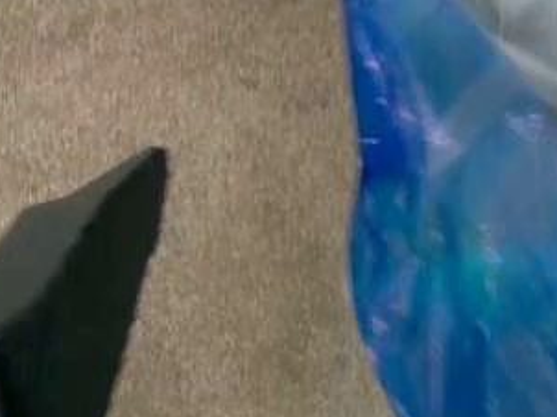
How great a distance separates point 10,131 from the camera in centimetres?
42.3

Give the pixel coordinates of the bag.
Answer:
(474, 358)

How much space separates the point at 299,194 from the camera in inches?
18.19

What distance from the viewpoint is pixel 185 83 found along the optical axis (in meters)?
0.46

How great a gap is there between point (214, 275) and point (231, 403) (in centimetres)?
6.7

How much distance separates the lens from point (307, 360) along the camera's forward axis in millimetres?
431

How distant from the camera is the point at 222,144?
45.8cm

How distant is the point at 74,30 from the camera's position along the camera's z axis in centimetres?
45.2

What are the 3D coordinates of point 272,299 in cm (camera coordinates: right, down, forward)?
(-0.3, 4.9, 43.6)

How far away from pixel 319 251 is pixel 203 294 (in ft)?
0.29

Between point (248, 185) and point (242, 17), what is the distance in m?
0.11

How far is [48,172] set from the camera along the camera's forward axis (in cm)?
42.2

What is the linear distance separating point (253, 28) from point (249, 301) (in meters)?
0.17

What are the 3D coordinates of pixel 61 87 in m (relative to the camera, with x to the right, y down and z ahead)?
(-0.153, -0.065, 0.439)

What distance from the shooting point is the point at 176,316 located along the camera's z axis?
1.378ft
